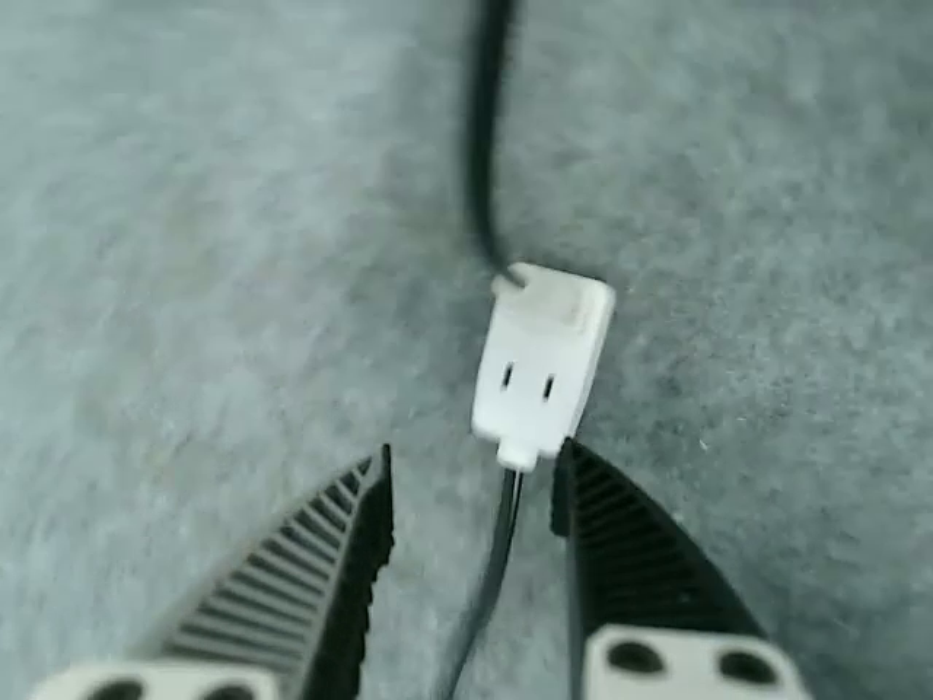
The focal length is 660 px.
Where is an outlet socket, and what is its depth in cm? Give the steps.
Position in the image: (543, 372)
Edge pixels: (512, 468), (559, 271)
Size in pixels = sqrt((559 - 512)^2 + (468 - 271)^2) = 203 px
True size ≈ 5.9 cm
Depth = focal length * true size / size in pixels = 660 * 5.9 / 203 = 19.2 cm
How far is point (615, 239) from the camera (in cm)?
20.5
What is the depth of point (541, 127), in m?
0.216
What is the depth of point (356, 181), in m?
0.240
